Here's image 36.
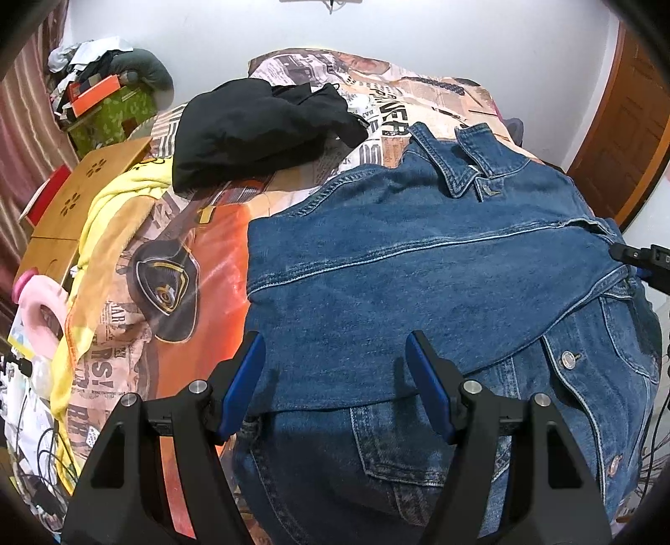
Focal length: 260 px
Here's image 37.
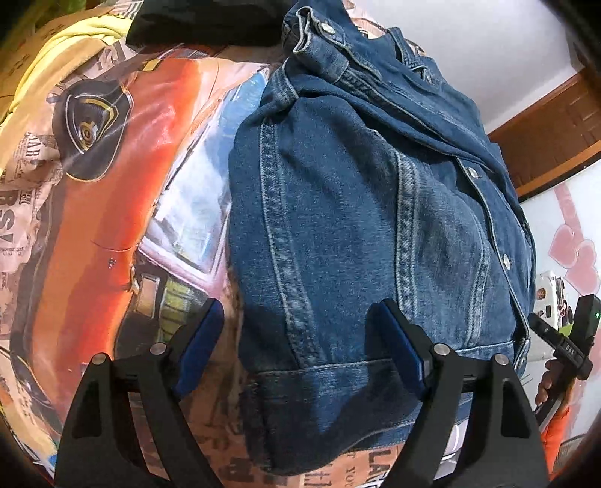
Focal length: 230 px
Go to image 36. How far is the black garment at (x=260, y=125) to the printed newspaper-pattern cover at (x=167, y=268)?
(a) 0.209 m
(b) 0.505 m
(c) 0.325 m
a
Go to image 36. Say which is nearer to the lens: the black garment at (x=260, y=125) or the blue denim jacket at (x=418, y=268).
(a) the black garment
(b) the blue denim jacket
b
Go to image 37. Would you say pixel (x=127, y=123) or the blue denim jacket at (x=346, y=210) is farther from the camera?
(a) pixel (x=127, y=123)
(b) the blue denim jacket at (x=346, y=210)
a
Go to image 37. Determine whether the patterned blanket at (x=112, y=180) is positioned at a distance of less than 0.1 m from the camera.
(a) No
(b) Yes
a
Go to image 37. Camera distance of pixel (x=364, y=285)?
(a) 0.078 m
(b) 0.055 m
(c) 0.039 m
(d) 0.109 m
d
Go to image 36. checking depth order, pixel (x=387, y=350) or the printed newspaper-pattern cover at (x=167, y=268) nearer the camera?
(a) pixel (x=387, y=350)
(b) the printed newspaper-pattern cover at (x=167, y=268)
a
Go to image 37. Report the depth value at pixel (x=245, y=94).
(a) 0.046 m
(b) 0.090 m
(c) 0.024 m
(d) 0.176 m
d
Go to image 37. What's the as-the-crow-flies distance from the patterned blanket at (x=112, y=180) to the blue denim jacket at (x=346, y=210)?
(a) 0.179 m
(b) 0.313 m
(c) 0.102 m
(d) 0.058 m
a
